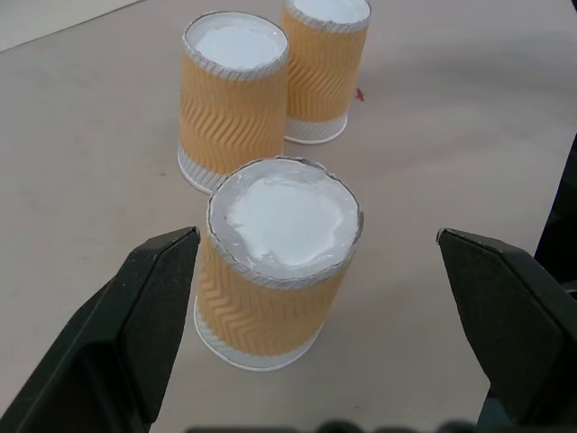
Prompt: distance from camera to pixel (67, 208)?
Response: 20.7 cm.

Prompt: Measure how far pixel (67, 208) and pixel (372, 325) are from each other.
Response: 18.7 cm.

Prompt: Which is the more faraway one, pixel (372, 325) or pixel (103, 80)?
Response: Pixel (103, 80).

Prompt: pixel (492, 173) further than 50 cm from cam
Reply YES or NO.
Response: NO.

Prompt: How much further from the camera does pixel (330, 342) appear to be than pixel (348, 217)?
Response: 6.4 cm.

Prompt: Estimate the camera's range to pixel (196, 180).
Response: 22.0 cm.

